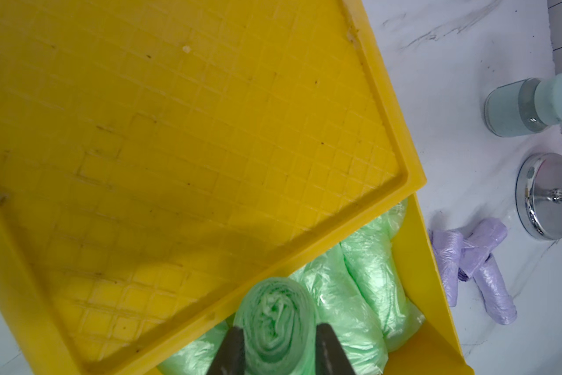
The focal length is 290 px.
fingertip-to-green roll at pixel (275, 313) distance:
9 mm
